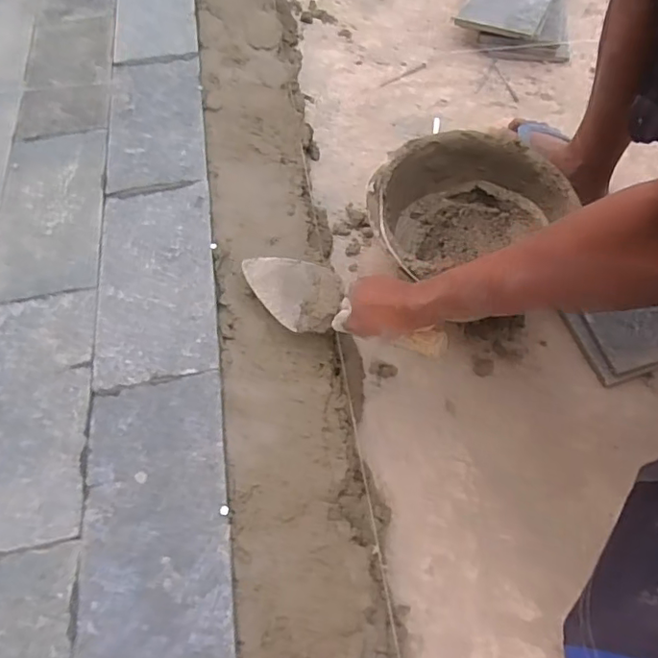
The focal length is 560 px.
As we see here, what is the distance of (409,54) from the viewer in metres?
1.035

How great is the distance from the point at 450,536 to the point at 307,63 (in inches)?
33.41

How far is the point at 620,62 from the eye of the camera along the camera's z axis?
1.868 feet

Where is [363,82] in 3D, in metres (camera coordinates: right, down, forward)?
(0.067, -0.472, 1.005)

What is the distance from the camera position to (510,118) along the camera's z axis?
936mm

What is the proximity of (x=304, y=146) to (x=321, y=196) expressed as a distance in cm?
8.6

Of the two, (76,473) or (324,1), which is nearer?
(76,473)

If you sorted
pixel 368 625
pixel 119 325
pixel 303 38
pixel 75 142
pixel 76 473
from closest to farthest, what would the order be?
pixel 368 625 < pixel 76 473 < pixel 119 325 < pixel 75 142 < pixel 303 38

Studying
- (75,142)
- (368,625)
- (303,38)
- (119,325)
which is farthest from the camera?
(303,38)

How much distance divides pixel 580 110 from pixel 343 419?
0.702m

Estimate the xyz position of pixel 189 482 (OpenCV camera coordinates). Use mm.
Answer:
(-148, 160, 640)

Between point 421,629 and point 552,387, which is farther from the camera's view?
point 552,387

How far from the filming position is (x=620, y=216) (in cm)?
38.3

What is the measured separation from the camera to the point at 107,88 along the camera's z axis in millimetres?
927

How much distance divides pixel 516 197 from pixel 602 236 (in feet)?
1.201

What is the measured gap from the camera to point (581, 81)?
3.184 feet

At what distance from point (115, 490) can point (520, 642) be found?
45.5cm

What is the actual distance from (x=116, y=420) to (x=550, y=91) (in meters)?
0.902

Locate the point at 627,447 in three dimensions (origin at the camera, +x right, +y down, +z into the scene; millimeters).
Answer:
(367, 141, 691)

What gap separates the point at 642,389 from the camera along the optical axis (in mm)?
718

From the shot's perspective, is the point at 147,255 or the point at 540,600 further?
the point at 147,255

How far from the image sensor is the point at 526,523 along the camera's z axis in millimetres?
663

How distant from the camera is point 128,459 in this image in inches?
25.87
